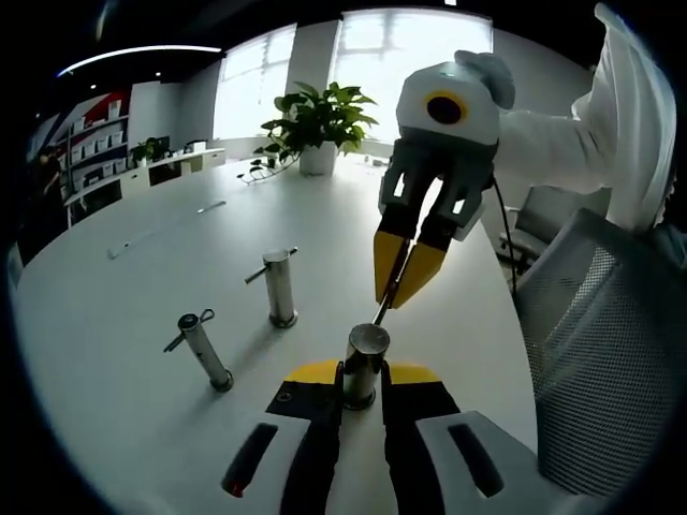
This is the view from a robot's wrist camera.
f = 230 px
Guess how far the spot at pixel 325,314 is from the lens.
Roughly 202 mm.
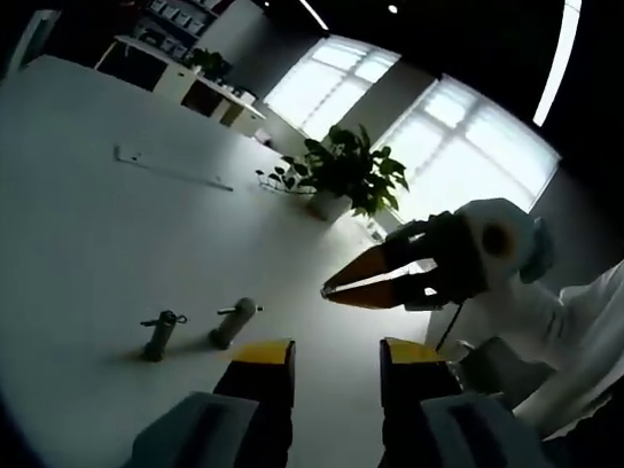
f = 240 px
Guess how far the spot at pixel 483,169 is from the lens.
Roughly 2038 mm.
